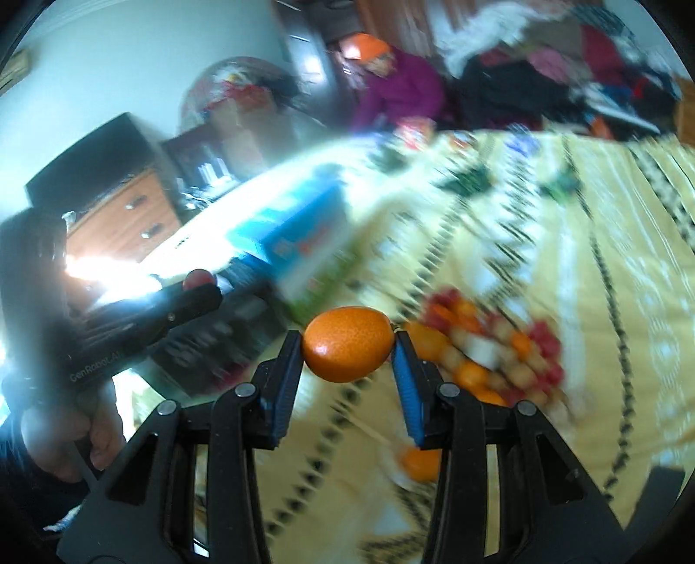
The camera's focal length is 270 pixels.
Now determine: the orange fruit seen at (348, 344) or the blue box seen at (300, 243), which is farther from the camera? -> the blue box
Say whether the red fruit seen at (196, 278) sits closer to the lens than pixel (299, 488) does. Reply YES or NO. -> YES
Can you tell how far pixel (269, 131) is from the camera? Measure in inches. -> 62.7 in
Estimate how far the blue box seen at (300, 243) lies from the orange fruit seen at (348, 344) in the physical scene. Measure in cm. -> 25.3 cm
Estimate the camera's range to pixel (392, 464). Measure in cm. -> 20.4 cm
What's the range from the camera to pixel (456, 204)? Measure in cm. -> 51.3 cm
